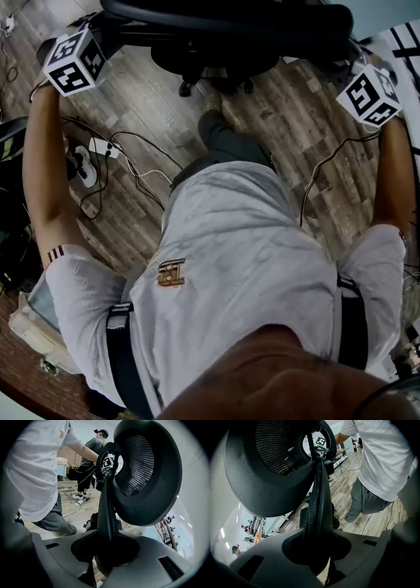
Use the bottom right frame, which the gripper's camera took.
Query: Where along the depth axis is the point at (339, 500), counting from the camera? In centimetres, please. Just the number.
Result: 148
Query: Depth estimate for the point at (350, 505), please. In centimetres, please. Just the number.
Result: 125
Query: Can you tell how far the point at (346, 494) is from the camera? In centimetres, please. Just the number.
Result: 144
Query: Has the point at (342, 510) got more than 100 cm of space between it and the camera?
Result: yes
